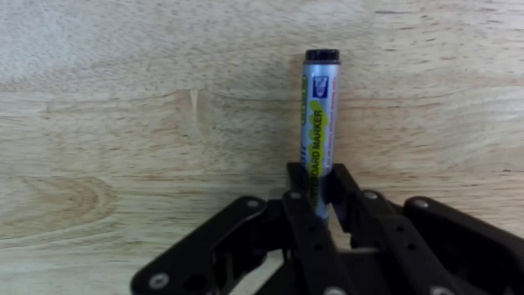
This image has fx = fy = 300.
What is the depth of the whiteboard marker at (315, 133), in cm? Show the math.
Physical size: about 1.7 cm
Endpoints: (300, 133), (334, 135)
Size in the image = sqrt((334 - 300)^2 + (135 - 133)^2) = 34 px
Distance from the camera = focal length * physical size / size in the image = 300 * 1.7 / 34 = 15.0 cm
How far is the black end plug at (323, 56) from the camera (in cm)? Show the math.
Physical size: about 1.6 cm
Endpoints: (305, 56), (339, 56)
Size in the image = 339 - 305 = 34 px
Distance from the camera = focal length * physical size / size in the image = 300 * 1.6 / 34 = 14.1 cm
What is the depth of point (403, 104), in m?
0.171
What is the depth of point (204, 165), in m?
0.181
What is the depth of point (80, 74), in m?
0.166
